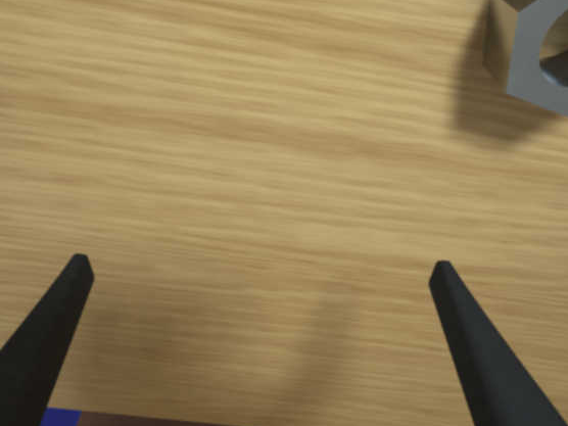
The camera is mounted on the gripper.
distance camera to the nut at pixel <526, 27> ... 0.117 m
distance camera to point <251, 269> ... 0.207 m
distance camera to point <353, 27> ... 0.137 m
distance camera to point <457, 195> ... 0.179 m
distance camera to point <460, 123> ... 0.158 m
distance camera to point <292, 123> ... 0.158 m
